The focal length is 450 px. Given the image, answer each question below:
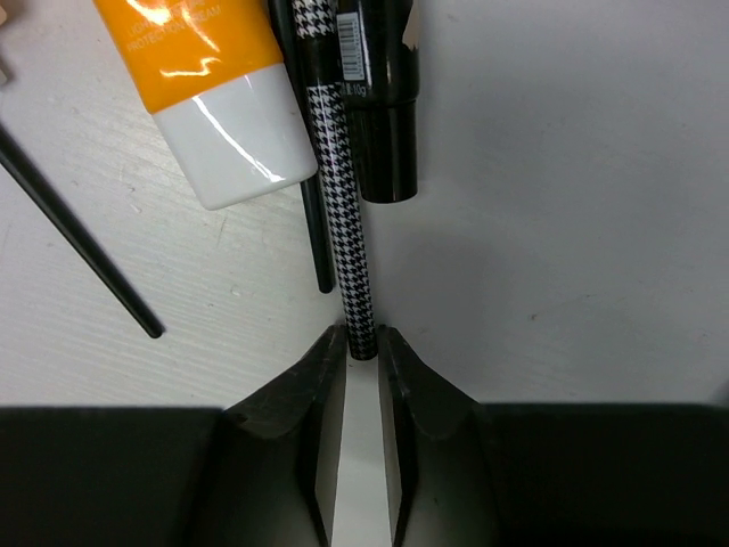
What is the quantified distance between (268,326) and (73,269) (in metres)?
0.06

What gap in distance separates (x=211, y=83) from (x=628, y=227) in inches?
4.64

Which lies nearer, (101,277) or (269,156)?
(269,156)

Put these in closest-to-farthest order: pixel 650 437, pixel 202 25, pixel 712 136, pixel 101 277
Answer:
pixel 650 437
pixel 202 25
pixel 712 136
pixel 101 277

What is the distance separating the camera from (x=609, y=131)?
117 mm

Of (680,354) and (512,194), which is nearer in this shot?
(512,194)

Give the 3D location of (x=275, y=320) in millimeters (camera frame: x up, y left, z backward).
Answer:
(-16, 28, -147)

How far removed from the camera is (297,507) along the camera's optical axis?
0.202 ft

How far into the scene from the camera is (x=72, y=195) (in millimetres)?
130

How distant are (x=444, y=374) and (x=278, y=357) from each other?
57 mm

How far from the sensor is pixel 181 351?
15.5cm

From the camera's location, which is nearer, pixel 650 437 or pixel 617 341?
pixel 650 437

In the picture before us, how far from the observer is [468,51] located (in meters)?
0.11

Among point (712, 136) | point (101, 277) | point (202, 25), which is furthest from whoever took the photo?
point (101, 277)

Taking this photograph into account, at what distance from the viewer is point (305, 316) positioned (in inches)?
5.75

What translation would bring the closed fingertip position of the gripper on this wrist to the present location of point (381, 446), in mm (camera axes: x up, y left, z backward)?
(-46, -8, -22)

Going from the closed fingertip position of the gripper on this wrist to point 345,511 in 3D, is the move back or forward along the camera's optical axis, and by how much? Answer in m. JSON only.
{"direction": "forward", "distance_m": 0.040}

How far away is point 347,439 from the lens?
0.17 metres

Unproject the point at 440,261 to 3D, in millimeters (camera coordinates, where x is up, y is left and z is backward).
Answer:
(3, -24, -135)

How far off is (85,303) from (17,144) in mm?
52

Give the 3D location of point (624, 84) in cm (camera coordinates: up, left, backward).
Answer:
(4.7, -6.7, -11.2)

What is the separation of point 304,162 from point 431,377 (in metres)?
0.06

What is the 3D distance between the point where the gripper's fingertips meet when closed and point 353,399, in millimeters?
28

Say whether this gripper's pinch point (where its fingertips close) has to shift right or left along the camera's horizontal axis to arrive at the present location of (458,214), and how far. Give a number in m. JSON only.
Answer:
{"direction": "right", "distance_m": 0.028}

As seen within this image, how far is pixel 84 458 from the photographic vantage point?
3.2cm

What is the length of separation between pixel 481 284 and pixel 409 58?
70mm

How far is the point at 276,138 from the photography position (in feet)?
0.35
